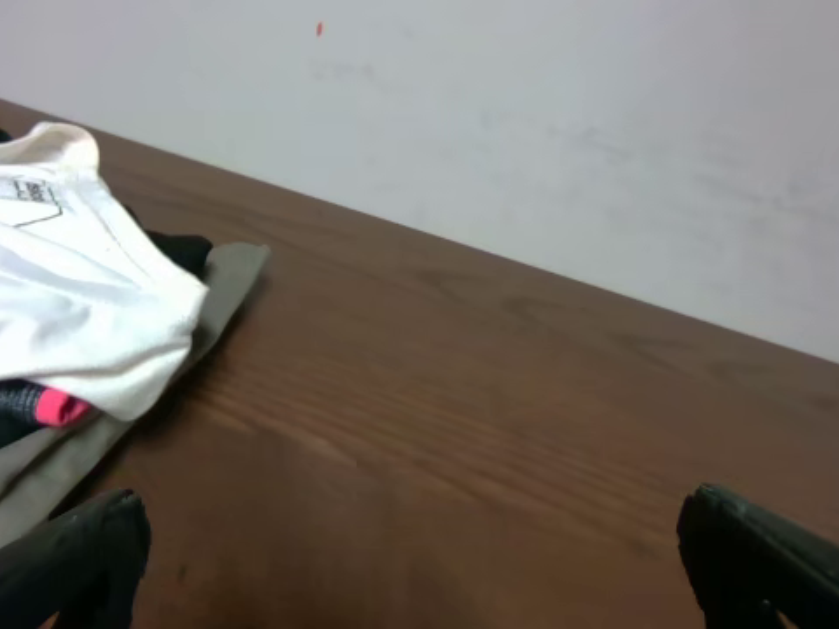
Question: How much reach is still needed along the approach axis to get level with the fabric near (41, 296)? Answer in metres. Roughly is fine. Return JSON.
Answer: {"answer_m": 0.14}

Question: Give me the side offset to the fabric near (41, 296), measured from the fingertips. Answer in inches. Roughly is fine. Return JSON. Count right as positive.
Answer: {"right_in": -6}

